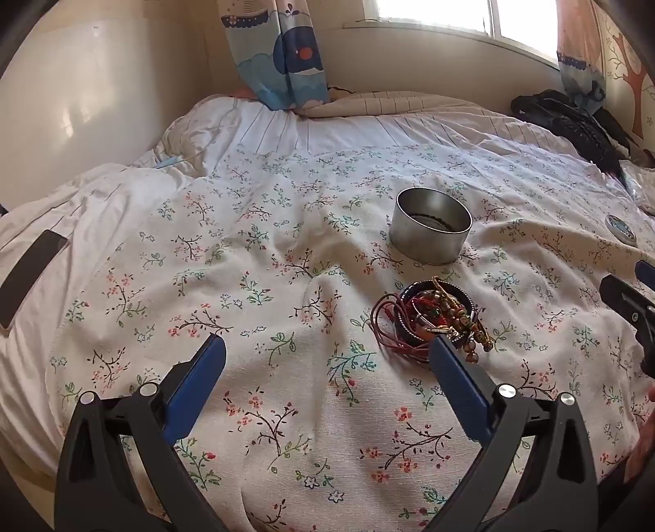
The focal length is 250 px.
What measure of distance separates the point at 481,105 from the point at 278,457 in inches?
54.76

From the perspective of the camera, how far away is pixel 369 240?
29.4 centimetres

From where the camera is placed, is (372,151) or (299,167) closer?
(299,167)

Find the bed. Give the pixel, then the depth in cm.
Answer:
(286, 254), 33.0 cm

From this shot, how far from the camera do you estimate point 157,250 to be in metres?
0.279

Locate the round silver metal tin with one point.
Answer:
(430, 228)

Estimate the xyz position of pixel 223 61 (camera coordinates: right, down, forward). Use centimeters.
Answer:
(-49.0, -98.7, 83.9)

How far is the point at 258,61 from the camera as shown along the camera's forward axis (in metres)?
0.679

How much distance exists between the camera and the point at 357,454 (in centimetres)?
12.6

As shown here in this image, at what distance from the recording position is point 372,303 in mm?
244

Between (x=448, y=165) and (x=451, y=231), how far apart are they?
0.248m

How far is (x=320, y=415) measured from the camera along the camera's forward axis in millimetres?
151

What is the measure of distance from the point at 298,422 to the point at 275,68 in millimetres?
1022

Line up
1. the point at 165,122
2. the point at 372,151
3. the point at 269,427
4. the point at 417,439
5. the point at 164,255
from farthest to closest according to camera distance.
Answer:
the point at 165,122 → the point at 372,151 → the point at 164,255 → the point at 269,427 → the point at 417,439

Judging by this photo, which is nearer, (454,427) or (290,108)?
(454,427)

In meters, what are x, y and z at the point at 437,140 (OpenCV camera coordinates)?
(0.323, -0.365, 0.612)

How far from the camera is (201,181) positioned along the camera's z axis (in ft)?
1.352

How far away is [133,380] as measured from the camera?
14.0cm

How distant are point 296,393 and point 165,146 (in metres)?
0.806
